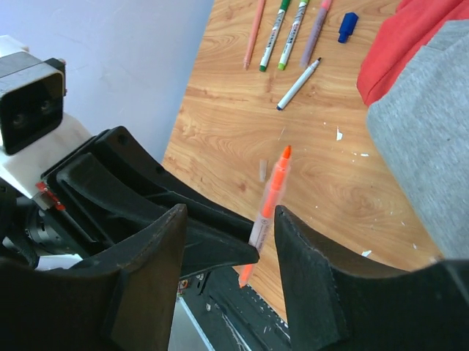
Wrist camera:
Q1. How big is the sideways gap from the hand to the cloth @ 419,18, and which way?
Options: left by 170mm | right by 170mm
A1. right by 170mm

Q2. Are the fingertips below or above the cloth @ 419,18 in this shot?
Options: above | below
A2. below

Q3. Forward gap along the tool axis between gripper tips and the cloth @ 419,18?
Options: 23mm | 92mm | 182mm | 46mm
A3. 182mm

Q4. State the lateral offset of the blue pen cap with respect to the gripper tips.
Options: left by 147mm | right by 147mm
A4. right by 147mm

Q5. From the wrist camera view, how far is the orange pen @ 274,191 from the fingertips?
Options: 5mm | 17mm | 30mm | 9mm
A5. 30mm

